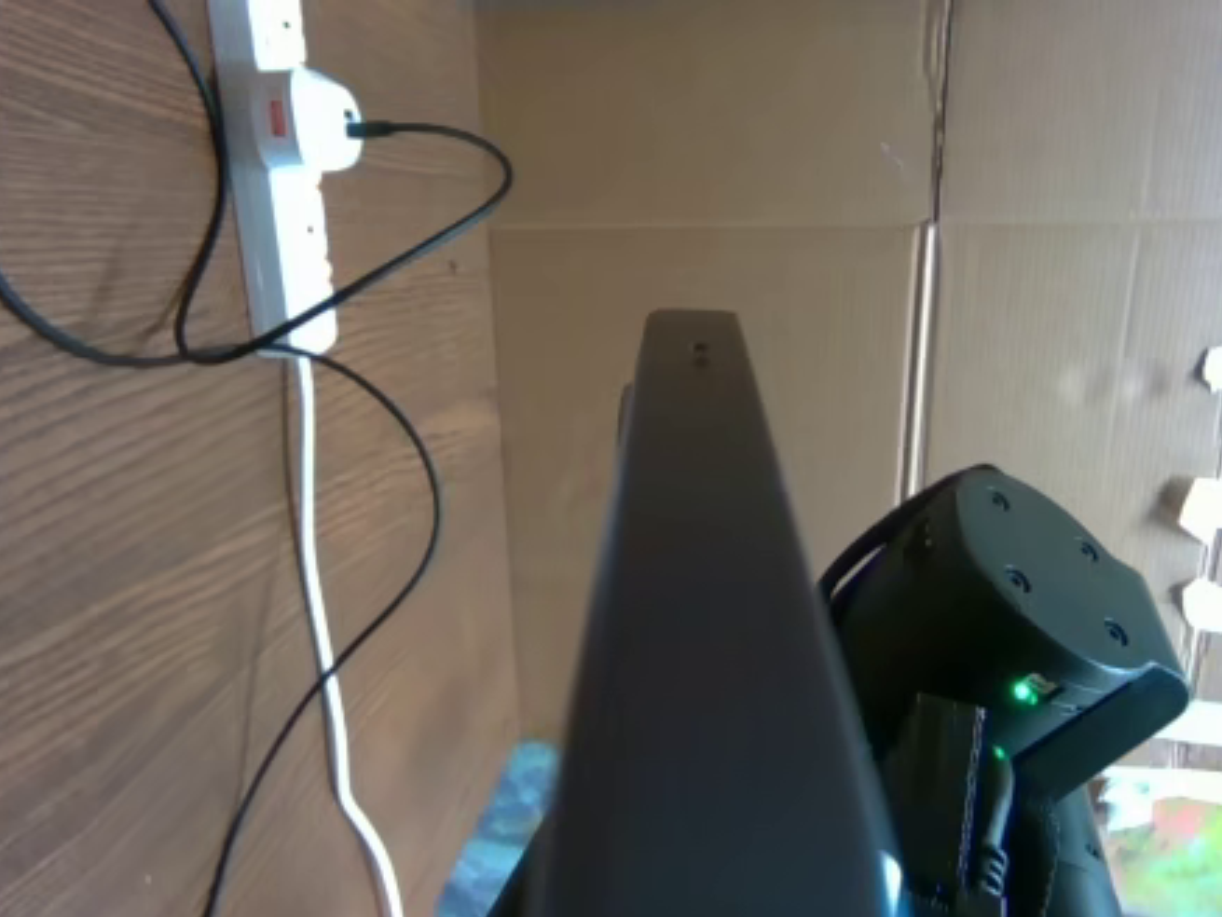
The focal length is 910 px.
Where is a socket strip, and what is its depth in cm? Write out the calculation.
Pixel: (283, 157)
Edge pixels: (230, 168), (358, 152)
Size in the image = sqrt((358 - 230)^2 + (168 - 152)^2) = 129 px
Real size: about 6.7 cm
Depth = focal length * real size / size in the image = 910 * 6.7 / 129 = 47.3 cm
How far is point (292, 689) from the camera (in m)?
0.560
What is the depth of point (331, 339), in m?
0.571
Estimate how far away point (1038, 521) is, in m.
0.216
